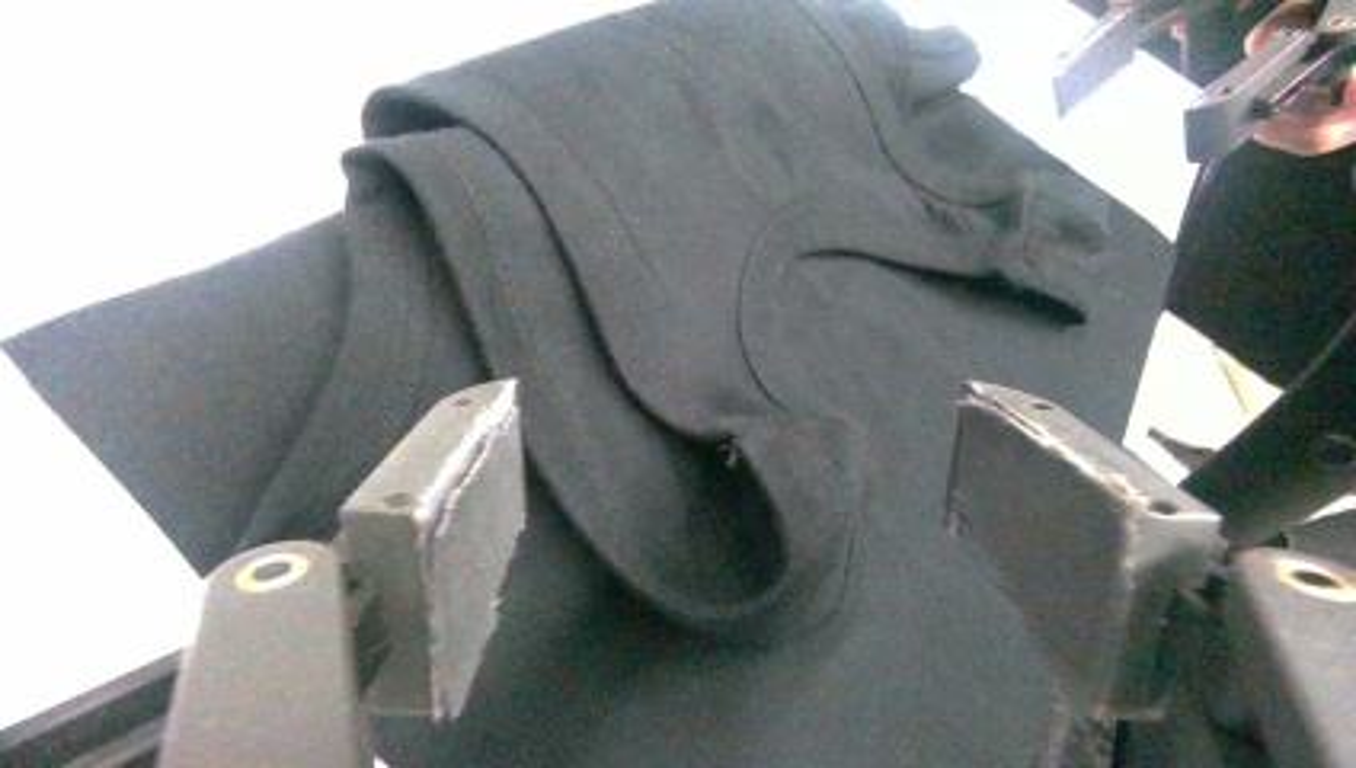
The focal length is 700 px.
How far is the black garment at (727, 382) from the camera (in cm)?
20.5
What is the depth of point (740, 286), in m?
0.202
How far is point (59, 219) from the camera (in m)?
0.160
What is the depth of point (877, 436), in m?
0.206
